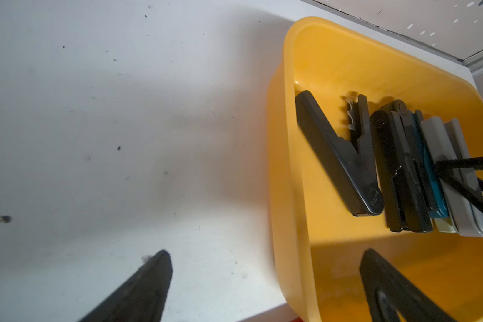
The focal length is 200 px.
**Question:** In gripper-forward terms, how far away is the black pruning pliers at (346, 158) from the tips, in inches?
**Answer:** Around 4.5 in

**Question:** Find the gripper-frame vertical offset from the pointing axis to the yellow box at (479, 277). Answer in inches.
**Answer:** Down 5.5 in

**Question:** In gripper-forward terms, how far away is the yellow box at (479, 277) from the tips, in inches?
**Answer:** Around 3.0 in

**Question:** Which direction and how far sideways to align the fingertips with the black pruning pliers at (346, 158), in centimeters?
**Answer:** Right 8.3 cm

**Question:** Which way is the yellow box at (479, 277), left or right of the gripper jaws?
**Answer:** Right

